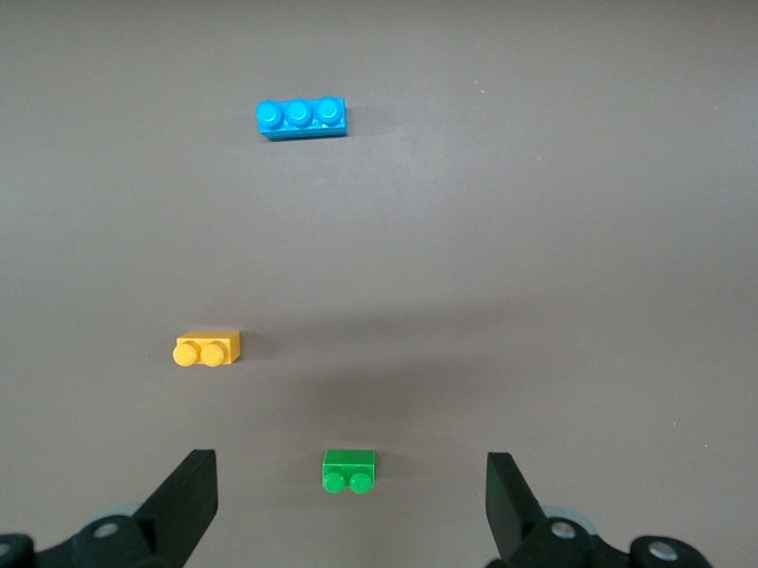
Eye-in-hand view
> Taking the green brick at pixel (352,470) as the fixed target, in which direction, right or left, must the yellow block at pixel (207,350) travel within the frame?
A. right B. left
A. right
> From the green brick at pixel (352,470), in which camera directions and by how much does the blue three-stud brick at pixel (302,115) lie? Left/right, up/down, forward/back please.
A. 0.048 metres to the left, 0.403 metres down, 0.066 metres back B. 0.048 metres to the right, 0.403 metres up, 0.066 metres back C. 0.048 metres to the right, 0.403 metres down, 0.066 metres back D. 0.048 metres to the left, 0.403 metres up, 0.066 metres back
D. 0.048 metres to the left, 0.403 metres up, 0.066 metres back
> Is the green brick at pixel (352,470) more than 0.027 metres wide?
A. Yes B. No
A. Yes
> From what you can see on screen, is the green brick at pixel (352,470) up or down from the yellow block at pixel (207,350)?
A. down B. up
A. down
